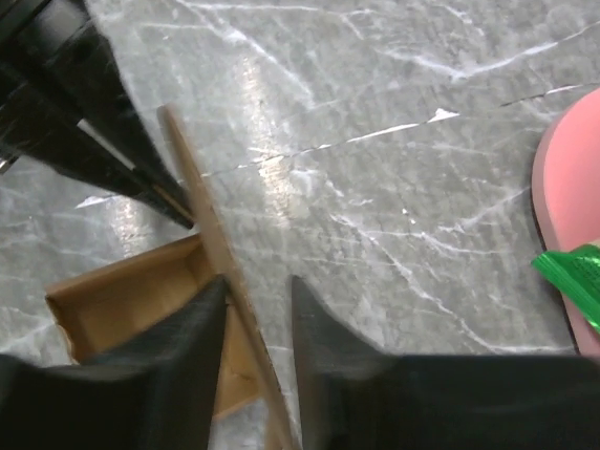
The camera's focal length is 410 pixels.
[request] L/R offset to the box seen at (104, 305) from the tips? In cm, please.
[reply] Left: 11.8cm.
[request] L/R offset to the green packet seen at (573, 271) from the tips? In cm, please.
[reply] Right: 21.7cm.
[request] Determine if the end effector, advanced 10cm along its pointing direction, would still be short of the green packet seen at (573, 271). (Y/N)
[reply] N.
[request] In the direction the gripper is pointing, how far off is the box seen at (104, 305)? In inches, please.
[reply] 2.8in.
